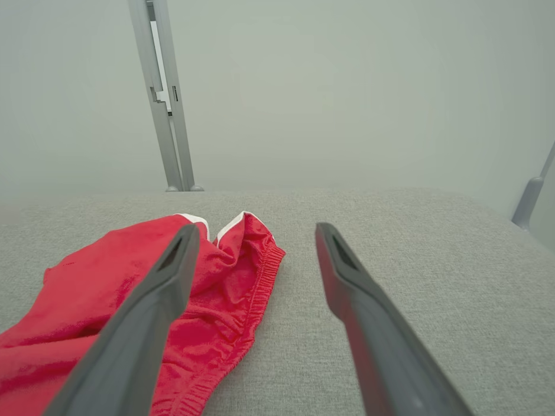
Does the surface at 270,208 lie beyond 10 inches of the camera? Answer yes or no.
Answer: Yes
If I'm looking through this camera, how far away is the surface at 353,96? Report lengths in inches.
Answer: 28.0
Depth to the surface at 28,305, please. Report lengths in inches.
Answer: 9.8
